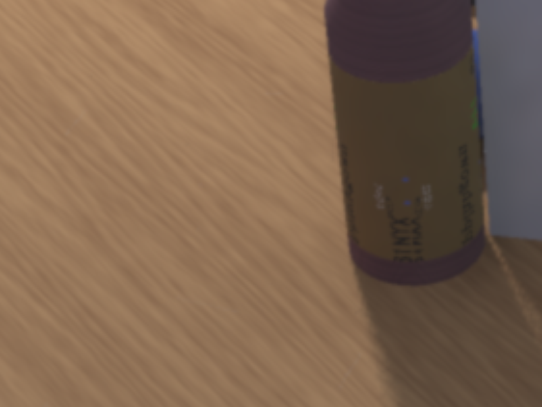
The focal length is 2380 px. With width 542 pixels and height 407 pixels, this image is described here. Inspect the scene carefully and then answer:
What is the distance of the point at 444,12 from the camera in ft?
3.409

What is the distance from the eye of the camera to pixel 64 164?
122.2 cm

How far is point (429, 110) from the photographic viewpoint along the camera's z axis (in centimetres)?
105.8

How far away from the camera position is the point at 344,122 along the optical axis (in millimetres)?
1080
